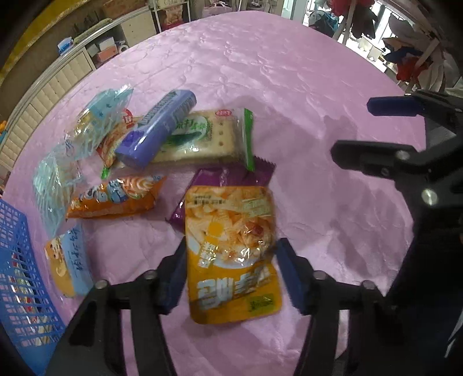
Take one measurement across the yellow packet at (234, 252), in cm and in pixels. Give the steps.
Real size ≈ 4.6 cm
Opposite edges: (187, 256), (270, 249)
Apparent size = sqrt((270 - 187)^2 + (256 - 249)^2) = 83 px
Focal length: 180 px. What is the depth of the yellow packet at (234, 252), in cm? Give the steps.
Depth = focal length * real size / apparent size = 180 * 4.6 / 83 = 10.0 cm
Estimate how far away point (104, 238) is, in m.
0.110
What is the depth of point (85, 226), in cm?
11.2
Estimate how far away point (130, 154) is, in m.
0.101
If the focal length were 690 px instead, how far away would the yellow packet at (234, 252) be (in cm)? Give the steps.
Depth = focal length * real size / apparent size = 690 * 4.6 / 83 = 38.2 cm
